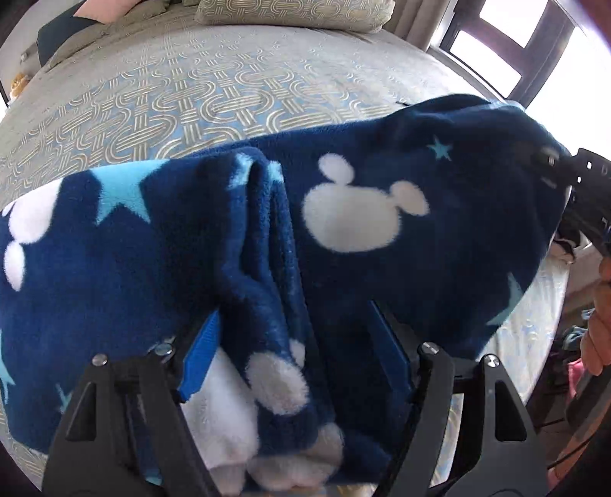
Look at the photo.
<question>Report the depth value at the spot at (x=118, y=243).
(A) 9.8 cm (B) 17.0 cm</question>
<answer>A</answer>
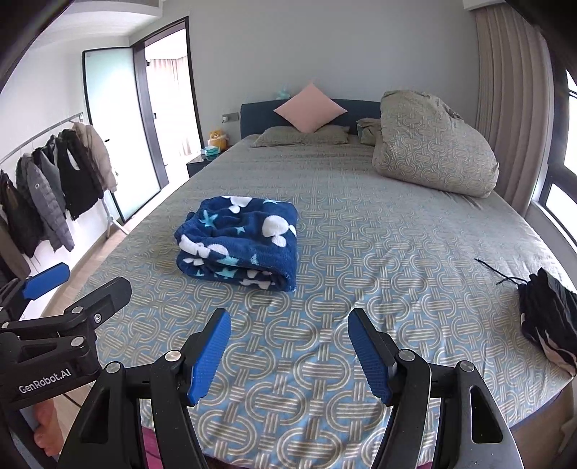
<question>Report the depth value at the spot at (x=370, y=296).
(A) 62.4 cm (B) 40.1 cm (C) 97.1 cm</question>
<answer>B</answer>
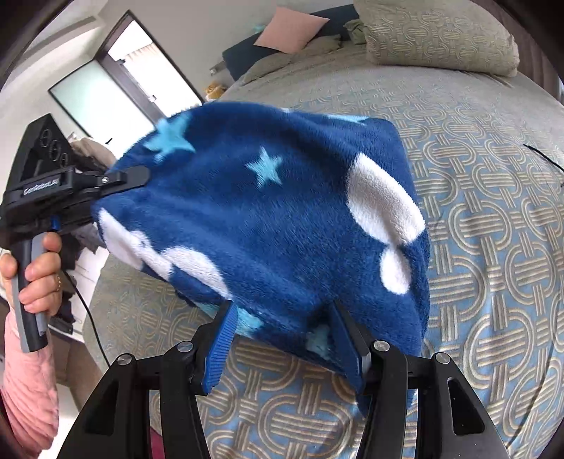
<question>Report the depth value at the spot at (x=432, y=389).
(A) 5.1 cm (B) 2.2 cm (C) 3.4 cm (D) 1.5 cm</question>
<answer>A</answer>
